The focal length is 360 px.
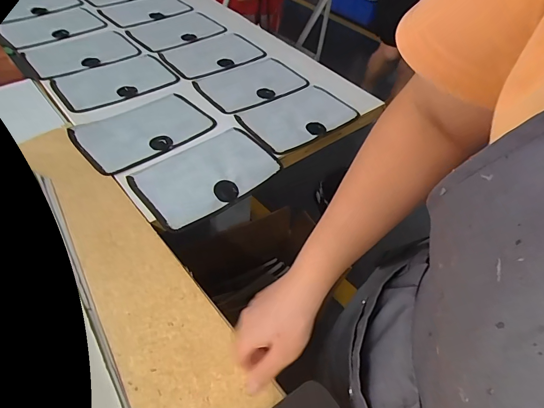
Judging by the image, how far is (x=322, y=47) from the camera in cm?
226.7

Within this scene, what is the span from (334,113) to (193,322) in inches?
18.95

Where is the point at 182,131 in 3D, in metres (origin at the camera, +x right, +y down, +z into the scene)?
(-0.160, -0.129, 0.642)

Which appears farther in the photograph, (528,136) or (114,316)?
(114,316)

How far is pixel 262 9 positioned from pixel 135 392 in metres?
1.688

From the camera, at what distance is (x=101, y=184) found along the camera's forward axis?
0.544 meters

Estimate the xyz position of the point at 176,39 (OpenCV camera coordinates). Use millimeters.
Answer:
(-234, -402, 877)

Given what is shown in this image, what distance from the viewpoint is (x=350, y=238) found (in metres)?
0.328

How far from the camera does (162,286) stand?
44.2 centimetres

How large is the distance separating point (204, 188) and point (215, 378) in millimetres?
275

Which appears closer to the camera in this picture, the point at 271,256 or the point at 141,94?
the point at 141,94

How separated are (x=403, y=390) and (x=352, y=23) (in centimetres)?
261.7

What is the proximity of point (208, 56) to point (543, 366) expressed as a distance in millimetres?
856

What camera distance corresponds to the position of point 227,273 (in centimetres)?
114.1

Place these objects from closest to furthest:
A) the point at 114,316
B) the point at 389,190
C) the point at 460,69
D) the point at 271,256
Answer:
the point at 460,69 < the point at 389,190 < the point at 114,316 < the point at 271,256

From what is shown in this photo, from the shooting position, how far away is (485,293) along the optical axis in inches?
5.52

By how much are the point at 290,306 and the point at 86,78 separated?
685 millimetres

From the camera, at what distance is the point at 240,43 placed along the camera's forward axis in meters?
0.871

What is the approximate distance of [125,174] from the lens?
0.558 meters

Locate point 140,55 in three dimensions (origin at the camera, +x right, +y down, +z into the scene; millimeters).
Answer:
(-293, -331, 803)

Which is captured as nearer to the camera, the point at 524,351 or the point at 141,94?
the point at 524,351

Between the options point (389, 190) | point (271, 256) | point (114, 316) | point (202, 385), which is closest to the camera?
point (389, 190)

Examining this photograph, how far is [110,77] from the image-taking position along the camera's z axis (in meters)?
0.770
